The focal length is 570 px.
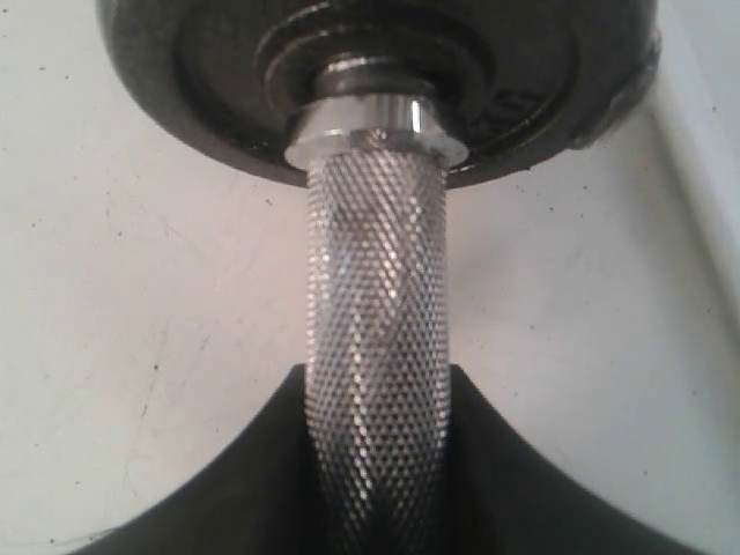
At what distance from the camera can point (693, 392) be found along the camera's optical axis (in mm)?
147

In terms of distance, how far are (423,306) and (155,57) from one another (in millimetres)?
54

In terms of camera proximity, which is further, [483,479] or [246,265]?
[246,265]

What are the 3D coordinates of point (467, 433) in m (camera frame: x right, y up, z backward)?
(0.014, -0.026, -0.082)

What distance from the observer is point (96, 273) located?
0.144 m

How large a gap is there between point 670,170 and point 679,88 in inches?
0.93

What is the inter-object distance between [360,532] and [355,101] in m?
0.061

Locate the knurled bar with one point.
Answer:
(376, 290)

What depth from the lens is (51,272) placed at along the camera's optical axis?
0.472ft

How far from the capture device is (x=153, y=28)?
0.258 ft

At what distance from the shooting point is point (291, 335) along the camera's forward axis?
14.1 cm

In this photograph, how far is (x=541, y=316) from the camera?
0.149m

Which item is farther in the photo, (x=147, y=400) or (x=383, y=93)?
(x=147, y=400)

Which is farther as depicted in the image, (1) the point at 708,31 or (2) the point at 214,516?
(1) the point at 708,31

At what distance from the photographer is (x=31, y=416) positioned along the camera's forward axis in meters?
0.139

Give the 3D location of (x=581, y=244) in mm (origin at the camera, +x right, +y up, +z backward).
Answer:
(57, 2, -152)

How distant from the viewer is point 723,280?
0.152 metres

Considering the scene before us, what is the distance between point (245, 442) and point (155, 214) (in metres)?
0.083

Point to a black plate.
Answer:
(231, 93)
